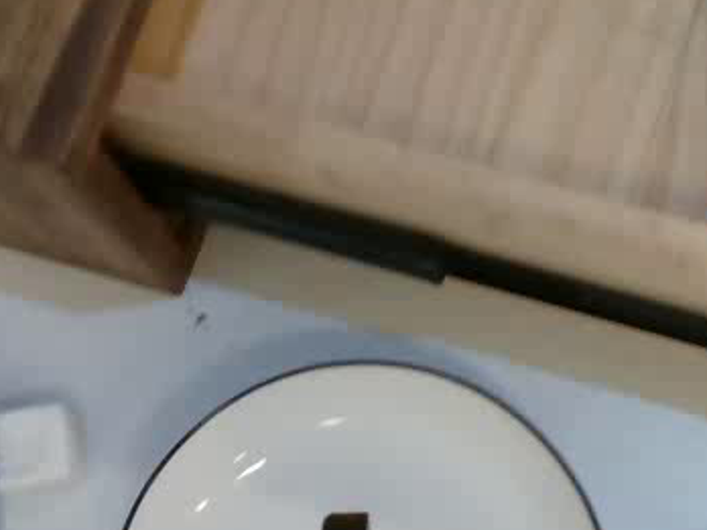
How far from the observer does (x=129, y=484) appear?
1.593 feet

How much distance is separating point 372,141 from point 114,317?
0.166 m

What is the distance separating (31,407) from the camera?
502 mm

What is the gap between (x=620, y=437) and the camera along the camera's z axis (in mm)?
464

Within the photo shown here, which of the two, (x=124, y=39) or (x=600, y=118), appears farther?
(x=600, y=118)

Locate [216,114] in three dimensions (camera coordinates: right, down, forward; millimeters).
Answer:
(-45, -49, 407)

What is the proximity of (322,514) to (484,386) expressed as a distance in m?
0.081

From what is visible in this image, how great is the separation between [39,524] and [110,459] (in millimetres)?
36

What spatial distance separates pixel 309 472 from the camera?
0.470 metres

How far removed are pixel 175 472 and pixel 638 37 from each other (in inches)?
9.80

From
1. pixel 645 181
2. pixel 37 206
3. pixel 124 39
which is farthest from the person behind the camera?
pixel 645 181

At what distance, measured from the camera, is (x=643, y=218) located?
375mm

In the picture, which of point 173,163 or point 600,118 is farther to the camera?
point 600,118

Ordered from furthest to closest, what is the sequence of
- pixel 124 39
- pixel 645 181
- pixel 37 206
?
pixel 645 181 > pixel 37 206 > pixel 124 39

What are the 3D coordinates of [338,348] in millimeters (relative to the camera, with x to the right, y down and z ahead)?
(-6, 34, 492)

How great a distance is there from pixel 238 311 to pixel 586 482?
0.156 m

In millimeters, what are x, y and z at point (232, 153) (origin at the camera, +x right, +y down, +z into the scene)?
(-40, -37, 412)

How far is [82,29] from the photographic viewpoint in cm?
39.9

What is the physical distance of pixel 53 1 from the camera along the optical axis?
1.322ft

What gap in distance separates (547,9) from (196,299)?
186mm

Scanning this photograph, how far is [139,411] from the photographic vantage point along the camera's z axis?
1.625ft

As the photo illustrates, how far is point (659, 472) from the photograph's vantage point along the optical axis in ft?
1.502

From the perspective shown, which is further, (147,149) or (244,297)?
(244,297)
